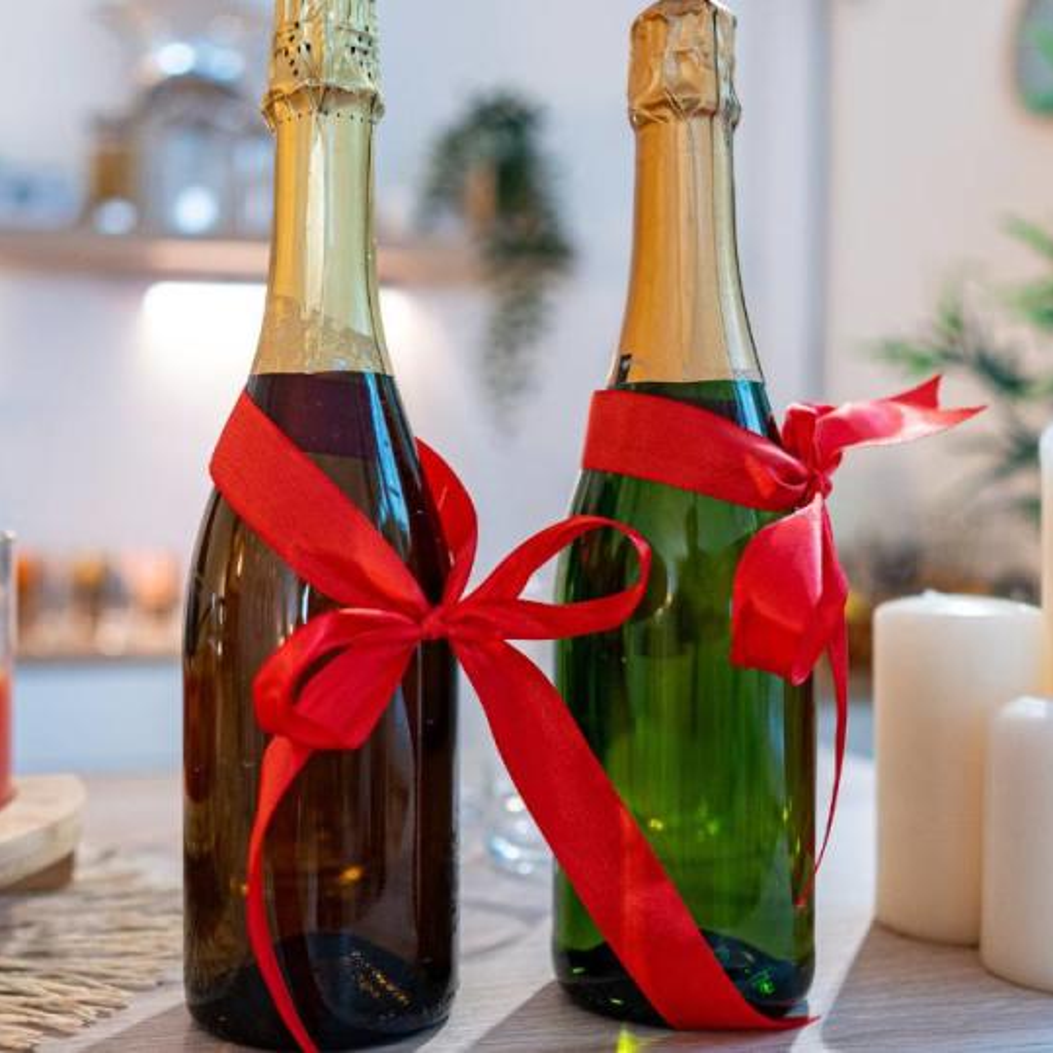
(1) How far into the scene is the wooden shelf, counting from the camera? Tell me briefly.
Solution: 2.20 m.
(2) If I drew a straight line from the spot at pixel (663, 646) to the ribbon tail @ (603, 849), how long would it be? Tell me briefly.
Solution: 0.07 m
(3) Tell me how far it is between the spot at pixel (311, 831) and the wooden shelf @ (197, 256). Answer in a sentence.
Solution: It's about 1.77 m.
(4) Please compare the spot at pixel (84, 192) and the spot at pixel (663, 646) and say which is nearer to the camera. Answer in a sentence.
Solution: That would be the spot at pixel (663, 646).
